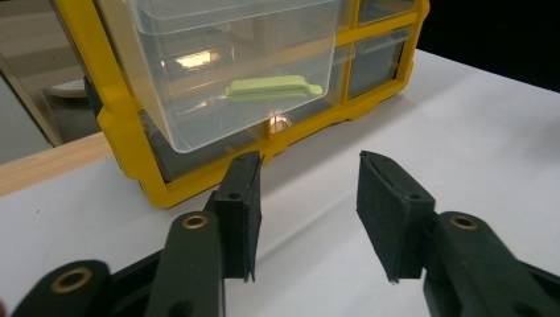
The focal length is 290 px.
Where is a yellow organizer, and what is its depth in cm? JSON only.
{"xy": [379, 23], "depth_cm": 33.5}
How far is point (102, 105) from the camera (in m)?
0.203
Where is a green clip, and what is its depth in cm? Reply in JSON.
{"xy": [280, 86], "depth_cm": 18.2}
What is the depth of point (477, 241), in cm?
6.1
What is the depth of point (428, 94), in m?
0.448
